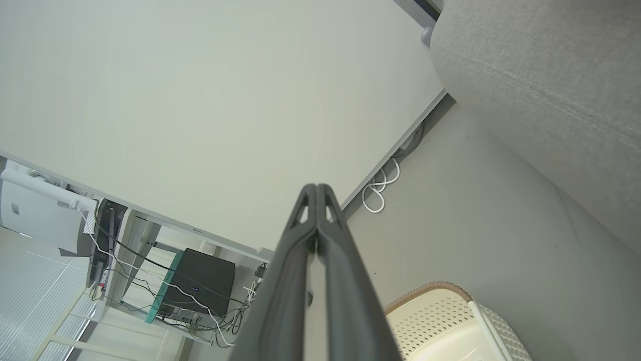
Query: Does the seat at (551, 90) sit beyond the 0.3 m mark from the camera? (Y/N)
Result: N.
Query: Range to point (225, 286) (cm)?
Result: 213.3 cm.
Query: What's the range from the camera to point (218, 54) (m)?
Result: 0.623 m.
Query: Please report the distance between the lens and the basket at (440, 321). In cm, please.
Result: 46.1 cm.
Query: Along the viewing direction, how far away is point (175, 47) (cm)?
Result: 60.4 cm.
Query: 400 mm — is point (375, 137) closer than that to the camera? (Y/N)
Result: N.
